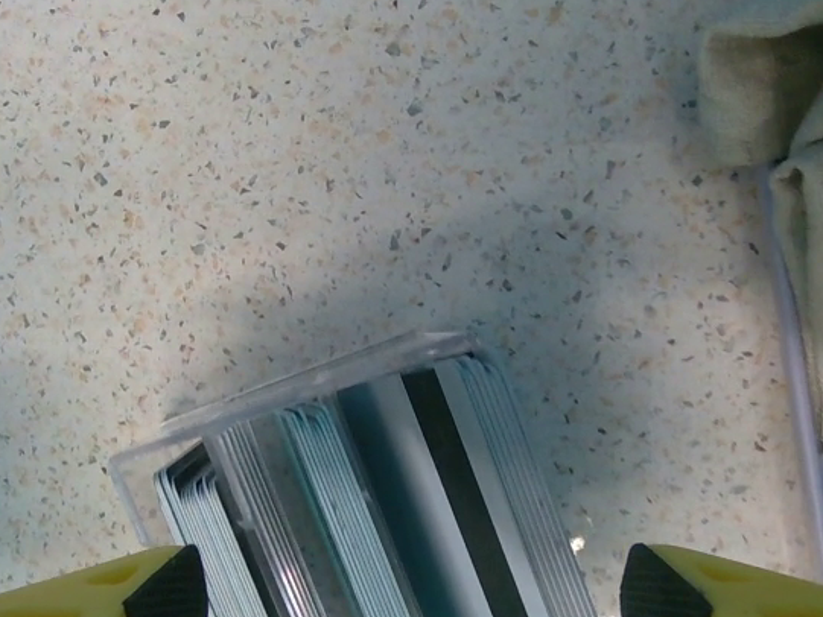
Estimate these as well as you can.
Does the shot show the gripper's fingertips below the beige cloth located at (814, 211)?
Yes.
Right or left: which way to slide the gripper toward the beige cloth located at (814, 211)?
right
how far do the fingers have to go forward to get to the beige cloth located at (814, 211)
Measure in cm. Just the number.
5.3
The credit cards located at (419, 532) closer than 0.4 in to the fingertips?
No.
